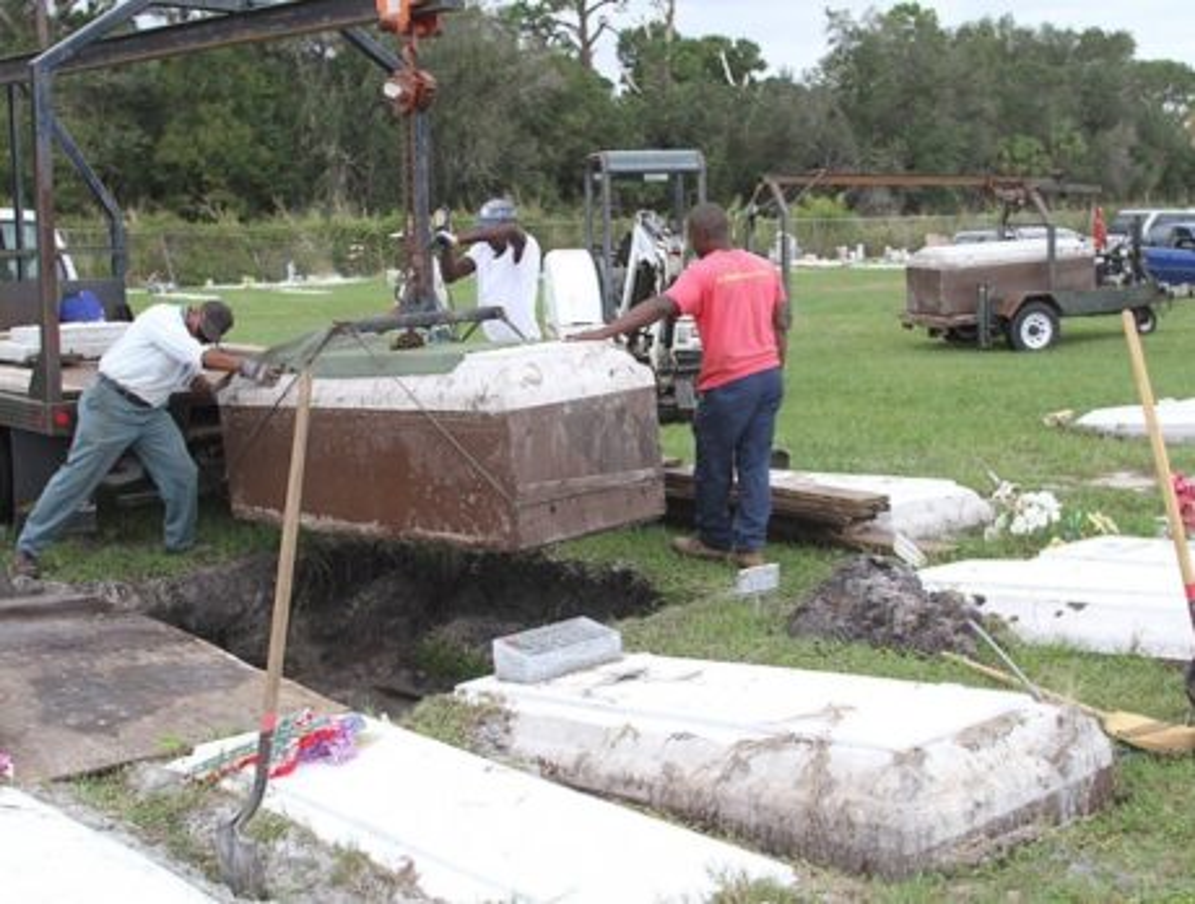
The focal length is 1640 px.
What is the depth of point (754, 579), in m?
7.520
